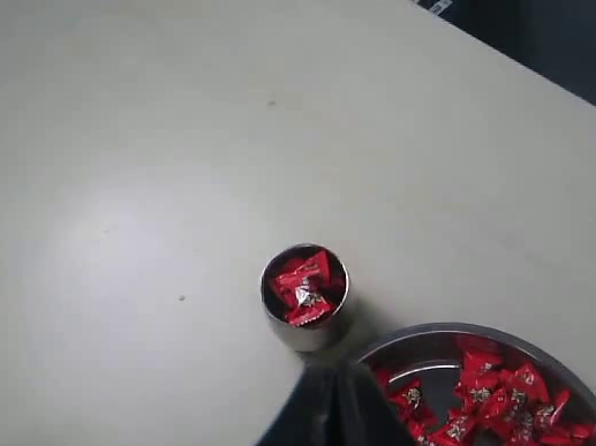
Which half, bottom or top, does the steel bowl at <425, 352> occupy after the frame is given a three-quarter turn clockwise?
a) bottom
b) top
b)

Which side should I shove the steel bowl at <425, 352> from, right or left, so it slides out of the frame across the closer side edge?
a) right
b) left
b)

